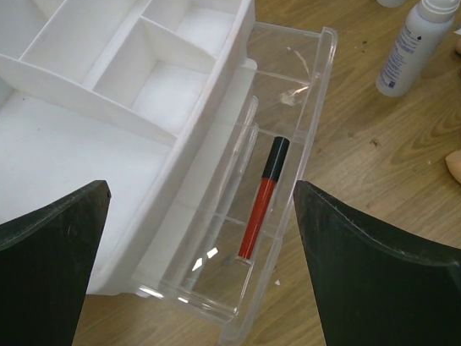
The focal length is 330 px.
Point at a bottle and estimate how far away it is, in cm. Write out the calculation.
Location: (430, 18)
Endpoints: (402, 28), (435, 50)
Size in pixels = sqrt((435 - 402)**2 + (50 - 28)**2) = 40 px
Physical size ~ 4.3 cm
Depth = focal length * physical size / size in pixels = 330 * 4.3 / 40 = 35.5 cm
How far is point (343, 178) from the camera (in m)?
0.405
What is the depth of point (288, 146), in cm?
26.7
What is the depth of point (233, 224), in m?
0.399
